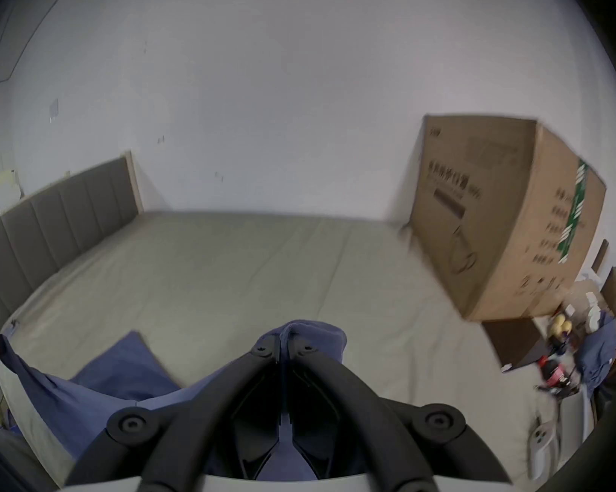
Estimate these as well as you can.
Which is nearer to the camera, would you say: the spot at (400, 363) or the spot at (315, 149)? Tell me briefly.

the spot at (400, 363)

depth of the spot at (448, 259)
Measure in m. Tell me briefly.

Estimated at 0.594 m.

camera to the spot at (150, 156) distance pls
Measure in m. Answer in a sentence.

Its depth is about 0.901 m.

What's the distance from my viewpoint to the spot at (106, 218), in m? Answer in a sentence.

I'd say 0.769 m.

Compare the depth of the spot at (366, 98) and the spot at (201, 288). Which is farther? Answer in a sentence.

The spot at (366, 98) sits farther back.

